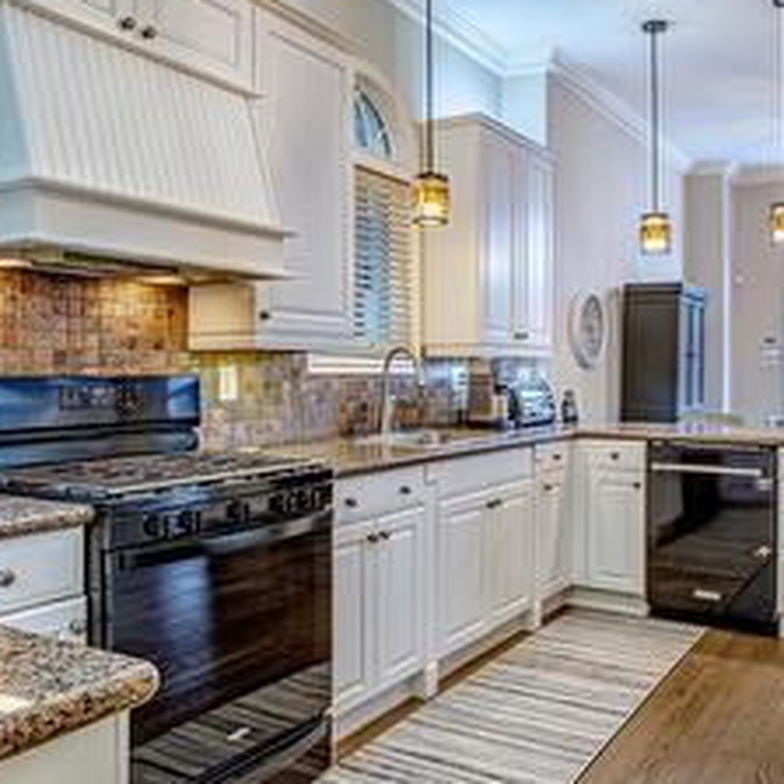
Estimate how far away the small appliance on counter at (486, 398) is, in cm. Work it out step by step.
Edges: (490, 360), (484, 427)
Physical span ~ 35.8 cm
Span in pixels = sqrt((490 - 484)**2 + (427 - 360)**2) = 67 px
Focal length ~ 890 px
Depth = focal length * physical span / span in pixels = 890 * 35.8 / 67 = 475.6 cm
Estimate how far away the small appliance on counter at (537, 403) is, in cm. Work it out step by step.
Edges: (509, 404), (558, 404)
Physical span ~ 25.9 cm
Span in pixels = 558 - 509 = 49 px
Depth = focal length * physical span / span in pixels = 890 * 25.9 / 49 = 470.4 cm
